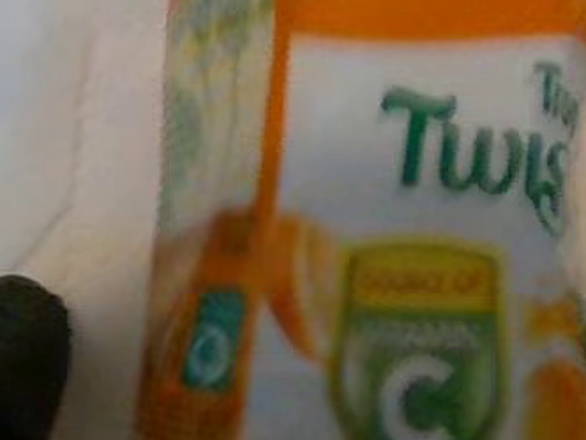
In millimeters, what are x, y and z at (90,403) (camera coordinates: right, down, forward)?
(-29, 26, 99)

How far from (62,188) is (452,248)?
6.2 cm

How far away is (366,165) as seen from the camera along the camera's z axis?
0.232 feet

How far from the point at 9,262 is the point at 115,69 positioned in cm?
3.4

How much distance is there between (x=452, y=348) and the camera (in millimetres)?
68

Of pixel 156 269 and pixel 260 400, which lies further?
pixel 156 269

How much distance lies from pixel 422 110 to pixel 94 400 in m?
0.061

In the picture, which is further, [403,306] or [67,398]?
[67,398]

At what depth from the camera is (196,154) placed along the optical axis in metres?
0.079

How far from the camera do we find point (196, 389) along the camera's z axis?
6.9cm

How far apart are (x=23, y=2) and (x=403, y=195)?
0.075 m

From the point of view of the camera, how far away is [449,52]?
0.244 feet

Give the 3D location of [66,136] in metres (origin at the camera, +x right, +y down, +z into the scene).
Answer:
(-0.035, -0.013, 0.108)

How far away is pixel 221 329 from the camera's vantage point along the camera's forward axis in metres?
0.070

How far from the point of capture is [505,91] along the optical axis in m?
0.075

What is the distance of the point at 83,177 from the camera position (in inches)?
4.20

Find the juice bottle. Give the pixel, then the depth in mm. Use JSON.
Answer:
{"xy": [378, 301], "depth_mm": 68}
